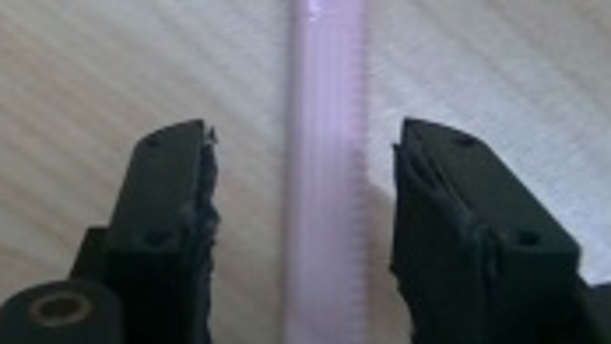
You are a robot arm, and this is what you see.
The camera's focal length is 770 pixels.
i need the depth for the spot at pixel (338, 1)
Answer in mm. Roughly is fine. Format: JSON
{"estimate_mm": 133}

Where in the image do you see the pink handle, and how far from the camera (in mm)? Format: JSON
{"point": [328, 71], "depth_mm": 131}

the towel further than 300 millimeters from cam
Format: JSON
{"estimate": null}

